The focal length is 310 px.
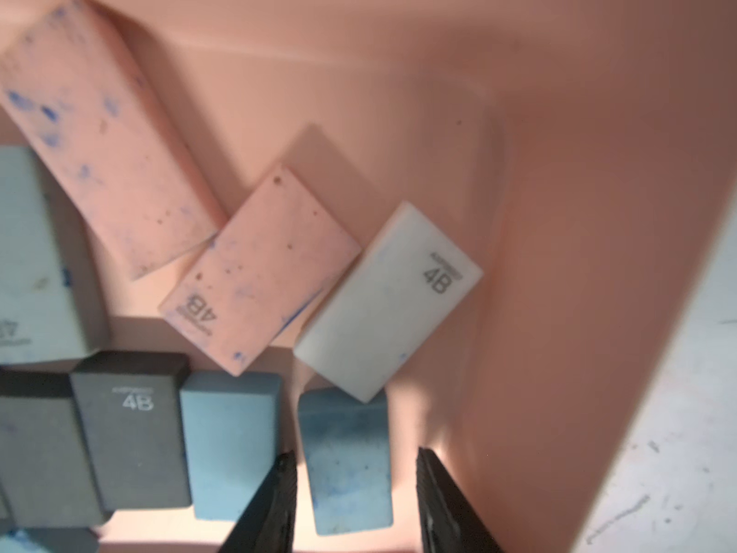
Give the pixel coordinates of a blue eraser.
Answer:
(345, 468)

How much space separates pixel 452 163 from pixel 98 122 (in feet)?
0.25

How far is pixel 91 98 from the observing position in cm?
5.7

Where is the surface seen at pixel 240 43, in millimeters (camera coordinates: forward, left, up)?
(64, 27, 45)

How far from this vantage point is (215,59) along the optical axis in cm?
6.4

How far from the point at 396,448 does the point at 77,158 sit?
0.362ft

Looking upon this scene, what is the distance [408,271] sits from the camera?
73 mm

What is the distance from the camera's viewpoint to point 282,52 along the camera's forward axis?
6.5 centimetres

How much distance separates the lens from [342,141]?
71 mm

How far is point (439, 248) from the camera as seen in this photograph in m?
0.07

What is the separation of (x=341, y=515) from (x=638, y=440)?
0.10 m

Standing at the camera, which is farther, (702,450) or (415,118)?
(702,450)

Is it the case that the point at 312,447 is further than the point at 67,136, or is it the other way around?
the point at 312,447

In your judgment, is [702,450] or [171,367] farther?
[702,450]

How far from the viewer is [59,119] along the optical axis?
57mm

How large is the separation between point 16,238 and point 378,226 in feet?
0.26

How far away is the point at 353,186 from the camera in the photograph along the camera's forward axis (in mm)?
75

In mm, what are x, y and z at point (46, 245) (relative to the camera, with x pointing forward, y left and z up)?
(63, 70, 6)
